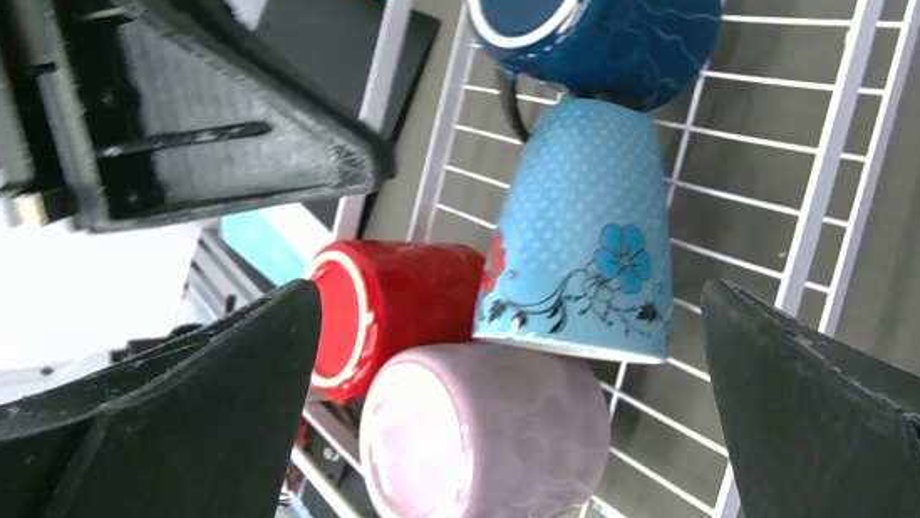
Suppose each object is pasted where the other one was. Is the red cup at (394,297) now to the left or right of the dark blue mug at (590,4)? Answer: Right.
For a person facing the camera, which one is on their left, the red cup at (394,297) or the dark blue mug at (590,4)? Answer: The dark blue mug.
